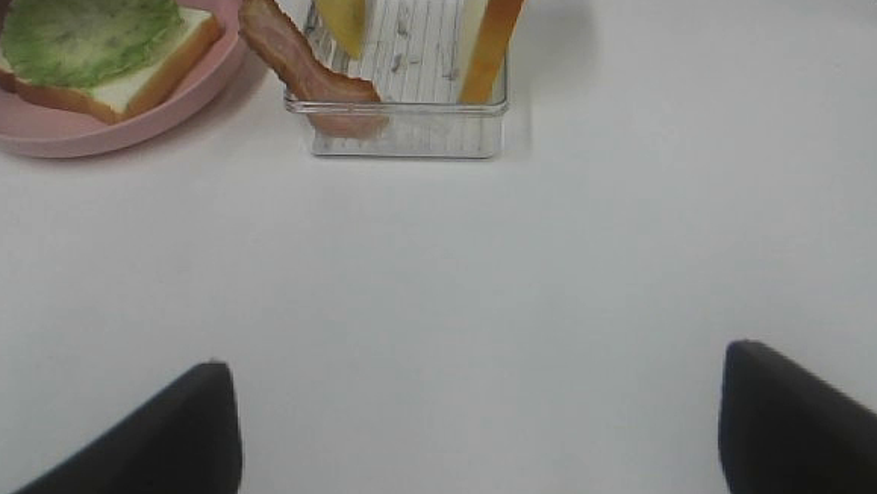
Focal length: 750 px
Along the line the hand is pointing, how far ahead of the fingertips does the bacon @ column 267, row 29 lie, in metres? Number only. 0.340
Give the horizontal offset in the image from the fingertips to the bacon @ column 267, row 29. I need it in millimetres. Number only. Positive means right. -107
